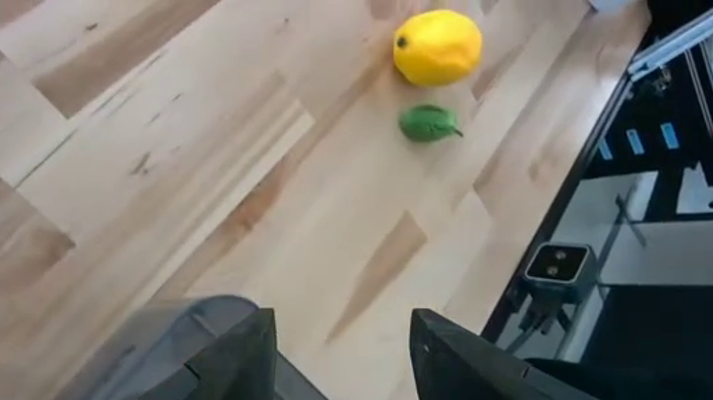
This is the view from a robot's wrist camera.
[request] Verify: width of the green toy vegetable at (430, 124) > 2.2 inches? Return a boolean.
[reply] False
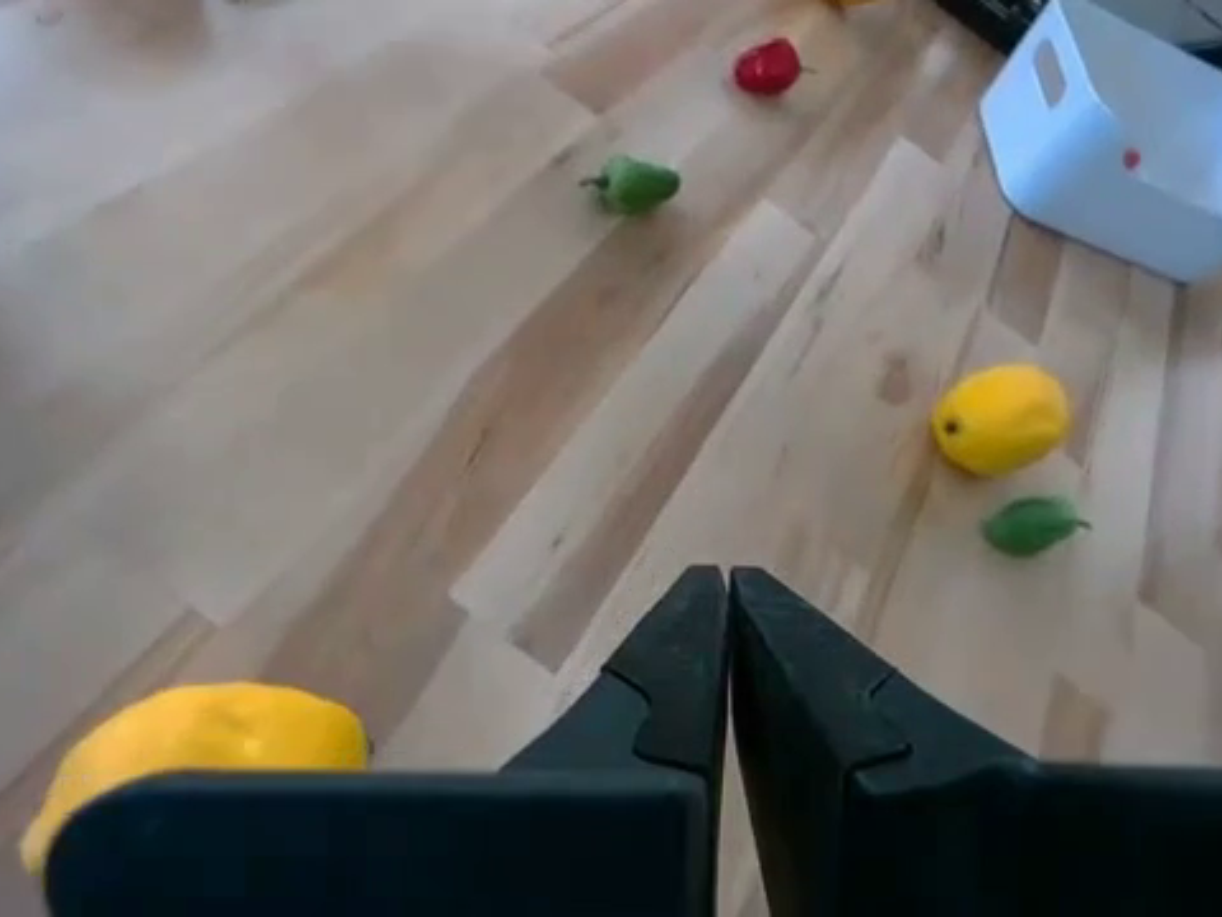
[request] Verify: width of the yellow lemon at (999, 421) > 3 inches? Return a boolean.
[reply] False
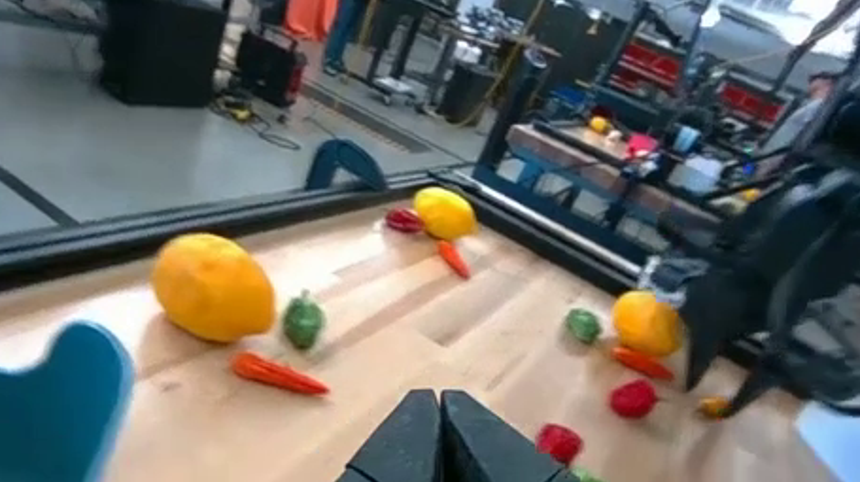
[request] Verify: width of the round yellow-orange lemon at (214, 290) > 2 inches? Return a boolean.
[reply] True
